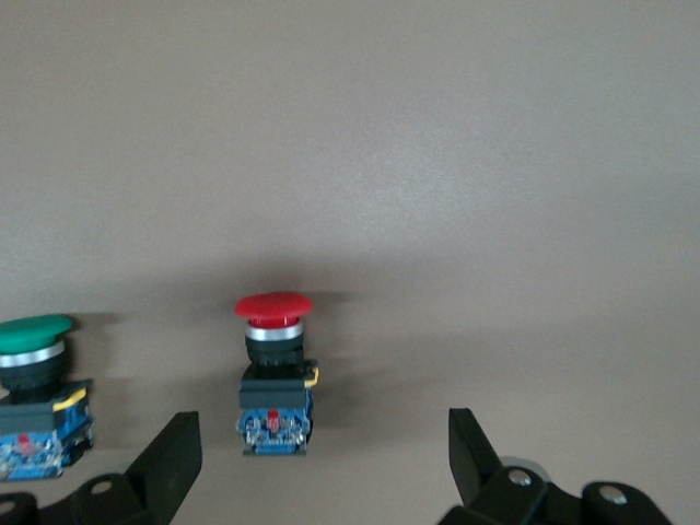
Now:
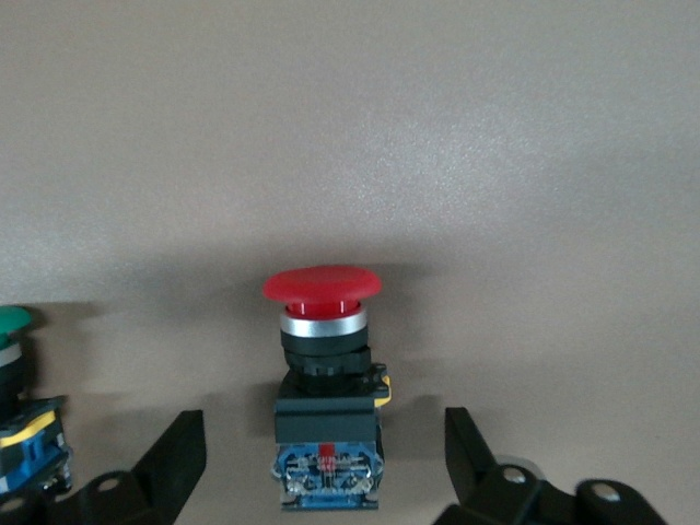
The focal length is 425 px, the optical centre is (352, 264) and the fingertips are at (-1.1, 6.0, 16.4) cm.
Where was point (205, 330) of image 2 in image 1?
[193, 334]
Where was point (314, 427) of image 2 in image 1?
[265, 399]
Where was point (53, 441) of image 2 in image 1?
[82, 411]
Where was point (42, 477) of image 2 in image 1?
[75, 435]
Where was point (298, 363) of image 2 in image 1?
[255, 357]
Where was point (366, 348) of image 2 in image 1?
[301, 348]
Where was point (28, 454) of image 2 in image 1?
[68, 418]
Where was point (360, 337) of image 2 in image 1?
[297, 341]
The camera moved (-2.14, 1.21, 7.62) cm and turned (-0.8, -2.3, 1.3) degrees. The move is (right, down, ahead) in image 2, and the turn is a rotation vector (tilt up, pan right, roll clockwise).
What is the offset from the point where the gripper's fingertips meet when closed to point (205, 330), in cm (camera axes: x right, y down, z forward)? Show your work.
In image 1: (193, 334)
Lens distortion: small
Without the rotation = (193, 334) rotated by (0.8, 2.3, -1.3) degrees = (214, 330)
Shift in x = 214 - 205 = 9 px, too small to triangulate
Estimated depth ~ 16.4 cm
Right of the camera = (x - centre x) * depth / focal length = (205 - 352) * 16.4 / 425 = -5.7 cm
Down from the camera = (y - centre y) * depth / focal length = (330 - 264) * 16.4 / 425 = 2.5 cm
From the fingertips = (right, down, depth) - fingertips = (-5.7, 2.5, 16.4) - (-1.1, 6.0, 16.4) = (-4.6, -3.5, 0.0) cm
Would closing now pinch that exact spot? no
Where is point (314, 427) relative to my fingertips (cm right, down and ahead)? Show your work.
In image 1: (265, 399)
Lens distortion: small
Without the rotation = (265, 399) rotated by (0.8, 2.3, -1.3) degrees = (286, 393)
Shift in y = 393 - 427 = -34 px
Pixels from centre = 393 - 264 = 129 px
Depth = (focal length * move down - pixels from centre * move ahead) / shift = (425 * 1.21 - 129 * 7.62) / (-34) = (514.25 - 982.98) / (-34) = -468.73 / (-34) = 13.8 cm
Right of the camera = (x - centre x) * depth / focal length = (314 - 352) * 13.8 / 425 = -1.2 cm
Down from the camera = (y - centre y) * depth / focal length = (427 - 264) * 13.8 / 425 = 5.3 cm
From the fingertips = (right, down, depth) - fingertips = (-1.2, 5.3, 13.8) - (-1.1, 6.0, 16.4) = (-0.1, -0.7, -2.6) cm
Would closing now pinch that exact spot? yes
